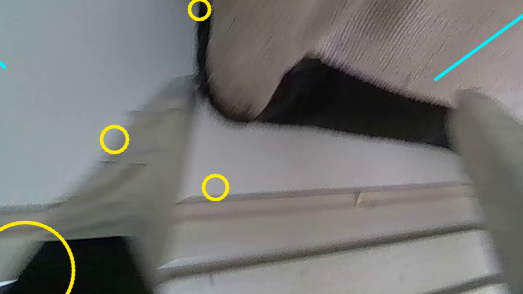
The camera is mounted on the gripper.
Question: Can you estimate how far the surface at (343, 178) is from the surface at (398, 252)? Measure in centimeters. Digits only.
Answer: 6.6

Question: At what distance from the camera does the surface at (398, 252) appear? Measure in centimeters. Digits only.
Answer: 30.5

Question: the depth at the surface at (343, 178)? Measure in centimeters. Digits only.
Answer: 28.9

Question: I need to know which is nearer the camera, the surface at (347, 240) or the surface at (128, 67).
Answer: surface at (128, 67)

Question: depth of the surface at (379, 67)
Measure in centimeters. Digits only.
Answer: 18.6

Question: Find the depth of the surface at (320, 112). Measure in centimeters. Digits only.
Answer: 19.9

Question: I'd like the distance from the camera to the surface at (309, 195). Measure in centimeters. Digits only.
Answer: 27.7

